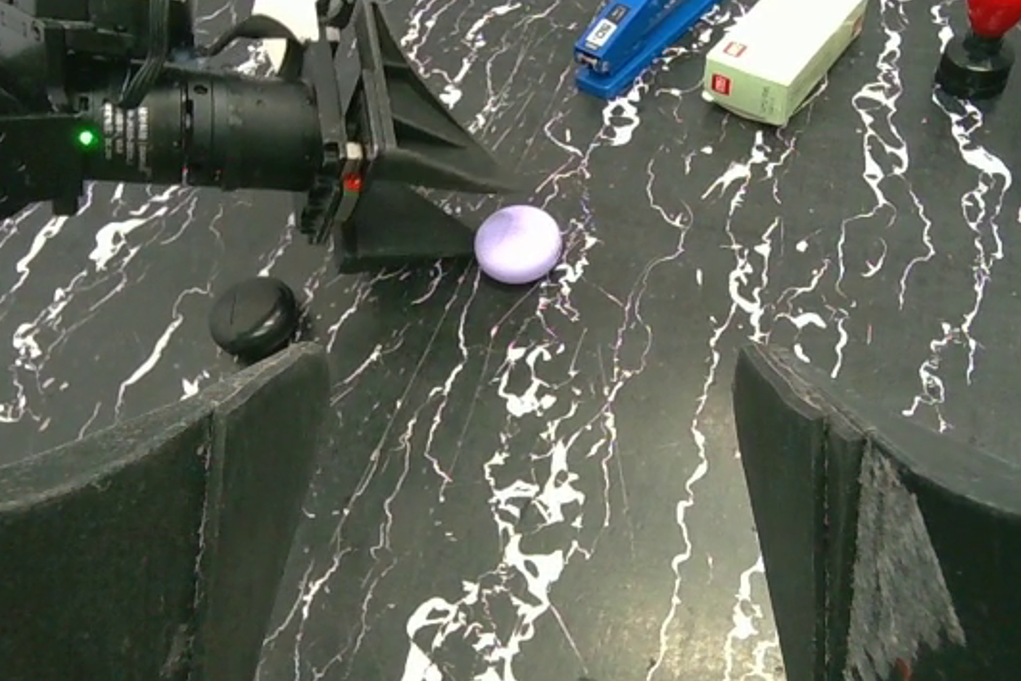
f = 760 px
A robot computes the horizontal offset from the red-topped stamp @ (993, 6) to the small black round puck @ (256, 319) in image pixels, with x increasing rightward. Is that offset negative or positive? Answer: negative
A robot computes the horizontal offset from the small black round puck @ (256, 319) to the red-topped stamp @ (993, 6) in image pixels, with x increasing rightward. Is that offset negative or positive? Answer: positive
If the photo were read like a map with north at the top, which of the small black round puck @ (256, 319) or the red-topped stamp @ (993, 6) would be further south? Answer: the small black round puck
